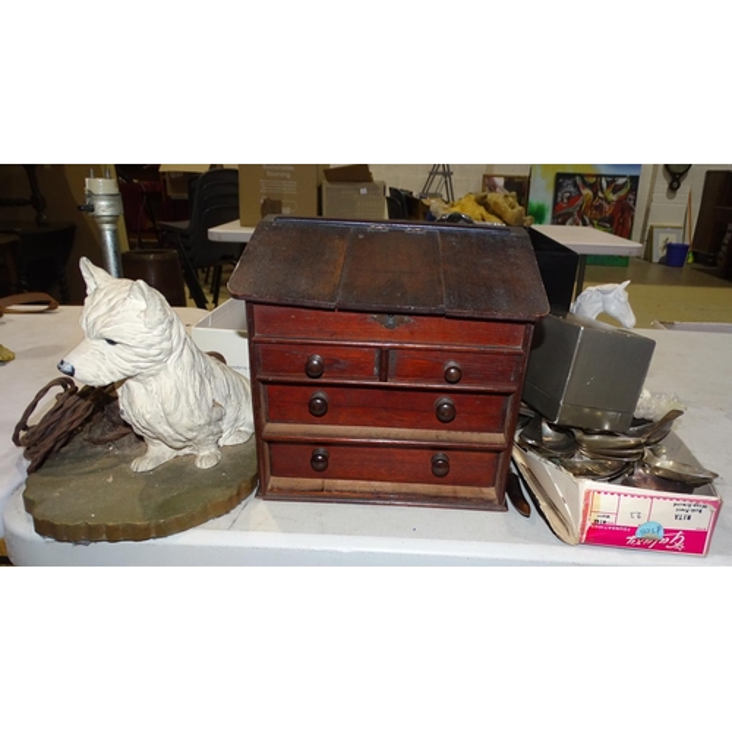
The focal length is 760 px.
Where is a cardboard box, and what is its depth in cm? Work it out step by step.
Pixel: (622, 508)
Edge pixels: (529, 488), (715, 524)
Size in the image = √((715 − 529)² + (524 − 488)²) = 189 px
True size ≈ 21.8 cm
Depth = focal length × true size / size in the image = 760 × 21.8 / 189 = 87.7 cm
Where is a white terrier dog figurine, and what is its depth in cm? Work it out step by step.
Pixel: (157, 374)
Edge pixels: (79, 262), (220, 458)
Size in the image = √((220 − 79)² + (458 − 262)²) = 241 px
True size ≈ 28.6 cm
Depth = focal length × true size / size in the image = 760 × 28.6 / 241 = 90.2 cm
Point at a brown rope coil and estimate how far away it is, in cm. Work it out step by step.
Pixel: (68, 420)
Edge pixels: (13, 442), (116, 398)
Size in the image = √((116 − 13)² + (442 − 398)²) = 112 px
True size ≈ 14.5 cm
Depth = focal length × true size / size in the image = 760 × 14.5 / 112 = 98.4 cm
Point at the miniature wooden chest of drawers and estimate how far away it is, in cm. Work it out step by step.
Pixel: (387, 357)
Edge pixels: (287, 217), (480, 507)
Size in the image = √((480 − 287)² + (507 − 217)²) = 348 px
True size ≈ 41.5 cm
Depth = focal length × true size / size in the image = 760 × 41.5 / 348 = 90.6 cm
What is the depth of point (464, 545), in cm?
89.0
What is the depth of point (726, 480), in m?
1.02
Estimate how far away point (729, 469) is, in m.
1.06
